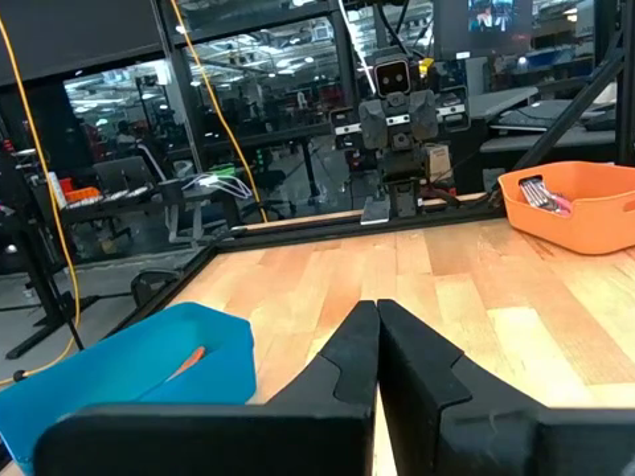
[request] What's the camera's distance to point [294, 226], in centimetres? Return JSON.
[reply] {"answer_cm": 86.4}
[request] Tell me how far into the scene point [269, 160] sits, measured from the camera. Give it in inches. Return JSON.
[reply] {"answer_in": 144.4}
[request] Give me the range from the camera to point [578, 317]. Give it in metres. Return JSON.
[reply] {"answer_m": 0.407}
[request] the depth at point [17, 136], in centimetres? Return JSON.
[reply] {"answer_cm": 224.8}
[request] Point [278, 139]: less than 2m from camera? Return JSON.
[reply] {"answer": false}
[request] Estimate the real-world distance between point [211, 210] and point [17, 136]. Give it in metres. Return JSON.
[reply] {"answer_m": 1.218}
